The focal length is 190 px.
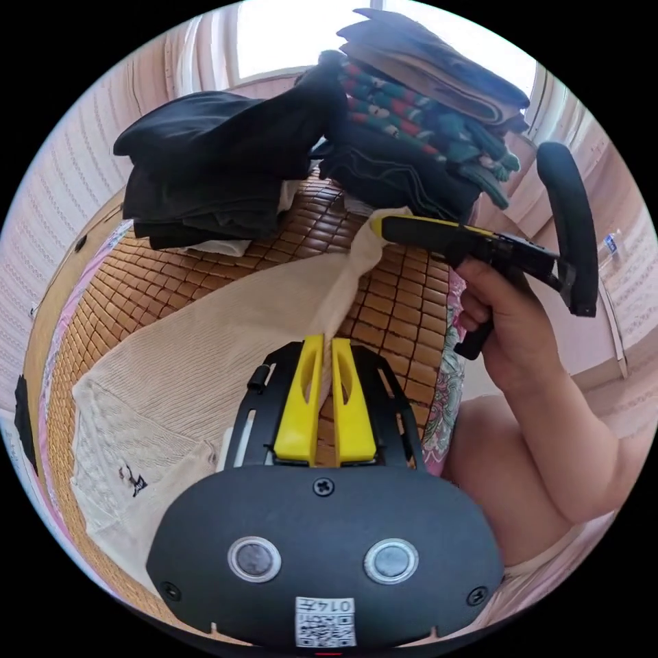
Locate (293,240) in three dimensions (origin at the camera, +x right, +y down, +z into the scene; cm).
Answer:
(-6.4, -16.4, 30.7)

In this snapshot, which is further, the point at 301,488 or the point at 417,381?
the point at 417,381

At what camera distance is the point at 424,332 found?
0.26 metres

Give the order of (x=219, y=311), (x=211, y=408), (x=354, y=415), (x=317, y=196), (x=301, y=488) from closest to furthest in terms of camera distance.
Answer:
1. (x=301, y=488)
2. (x=354, y=415)
3. (x=211, y=408)
4. (x=219, y=311)
5. (x=317, y=196)

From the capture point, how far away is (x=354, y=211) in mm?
345

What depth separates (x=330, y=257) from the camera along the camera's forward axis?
0.921 ft

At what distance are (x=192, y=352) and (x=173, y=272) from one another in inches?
7.36

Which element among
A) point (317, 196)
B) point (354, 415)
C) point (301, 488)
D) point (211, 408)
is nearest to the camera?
point (301, 488)

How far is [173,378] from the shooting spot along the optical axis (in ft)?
0.67

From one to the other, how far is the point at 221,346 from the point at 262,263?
0.477ft

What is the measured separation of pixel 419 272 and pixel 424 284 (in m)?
0.03

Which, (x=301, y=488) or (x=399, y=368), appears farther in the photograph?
(x=399, y=368)

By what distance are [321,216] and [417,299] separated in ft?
0.80

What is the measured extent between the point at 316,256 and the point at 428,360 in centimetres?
22.2

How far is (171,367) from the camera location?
0.21 m

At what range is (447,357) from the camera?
0.25 metres

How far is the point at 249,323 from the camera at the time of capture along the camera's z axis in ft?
0.78

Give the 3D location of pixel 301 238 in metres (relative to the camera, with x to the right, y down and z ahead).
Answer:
(-0.052, -0.169, 0.310)

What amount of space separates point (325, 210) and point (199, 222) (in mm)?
251

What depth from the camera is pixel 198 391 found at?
0.656ft

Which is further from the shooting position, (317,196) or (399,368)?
(317,196)

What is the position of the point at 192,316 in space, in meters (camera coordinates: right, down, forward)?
(-0.202, -0.029, 0.241)

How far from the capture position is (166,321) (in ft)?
0.77
